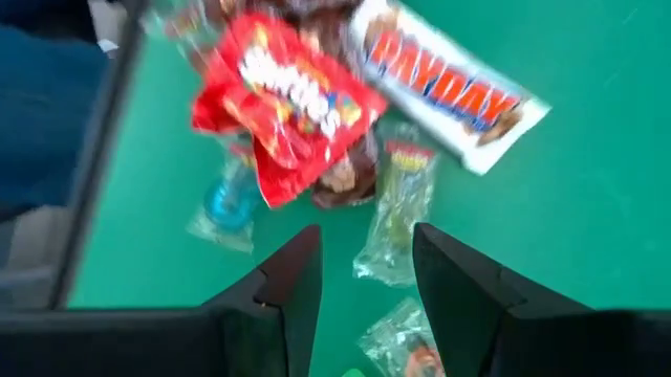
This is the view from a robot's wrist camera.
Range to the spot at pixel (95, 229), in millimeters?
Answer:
197
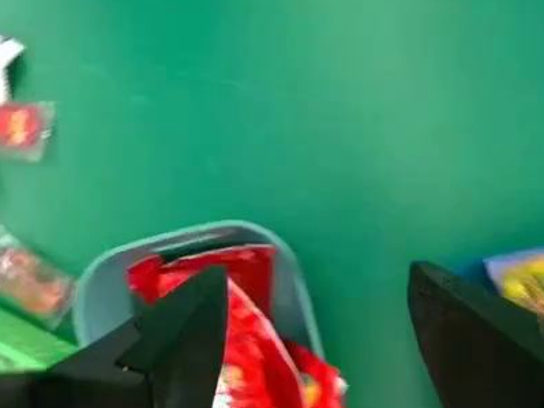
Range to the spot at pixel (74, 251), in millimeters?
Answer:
267
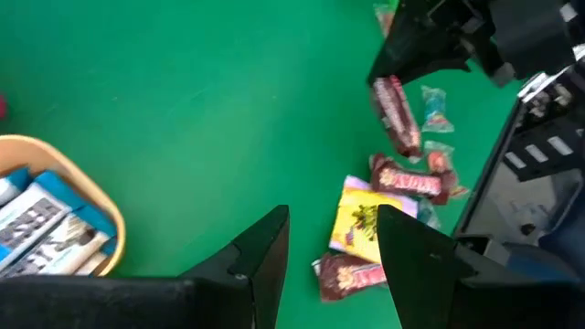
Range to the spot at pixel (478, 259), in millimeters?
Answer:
64
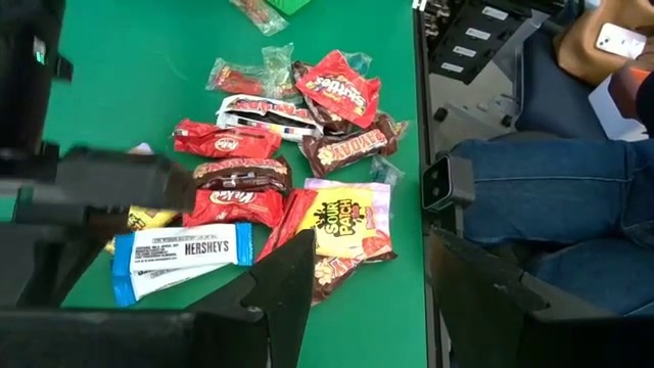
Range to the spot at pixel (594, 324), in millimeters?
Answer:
43
